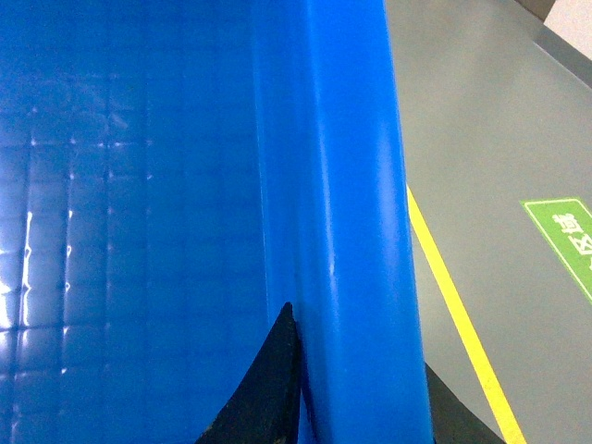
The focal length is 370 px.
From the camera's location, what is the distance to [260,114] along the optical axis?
235 millimetres

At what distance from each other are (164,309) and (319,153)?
0.544 ft

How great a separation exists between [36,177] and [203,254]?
108 mm

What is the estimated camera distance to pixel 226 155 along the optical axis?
0.219 meters

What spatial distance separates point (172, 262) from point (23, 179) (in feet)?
0.332

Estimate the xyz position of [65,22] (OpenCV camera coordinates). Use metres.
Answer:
(-0.153, -0.133, 0.238)

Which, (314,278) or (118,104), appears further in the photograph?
(118,104)

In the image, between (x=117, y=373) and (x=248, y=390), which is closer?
(x=248, y=390)

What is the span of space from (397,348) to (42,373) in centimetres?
21.6

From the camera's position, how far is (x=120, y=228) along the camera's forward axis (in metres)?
0.207

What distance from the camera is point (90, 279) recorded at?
201mm

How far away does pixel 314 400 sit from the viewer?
7.1 cm

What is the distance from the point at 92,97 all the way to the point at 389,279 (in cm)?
22.6

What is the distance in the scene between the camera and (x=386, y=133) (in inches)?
2.59

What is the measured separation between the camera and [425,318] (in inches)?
49.42

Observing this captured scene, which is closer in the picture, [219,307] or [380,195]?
[380,195]

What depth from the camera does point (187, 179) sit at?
21.5 centimetres

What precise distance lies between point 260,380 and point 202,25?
0.247 metres

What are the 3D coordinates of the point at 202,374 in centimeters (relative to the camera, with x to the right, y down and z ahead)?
(-5.5, 7.9, 20.2)

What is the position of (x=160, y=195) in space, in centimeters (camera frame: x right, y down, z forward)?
(-8.1, -1.9, 21.2)

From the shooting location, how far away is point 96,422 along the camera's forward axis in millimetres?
190
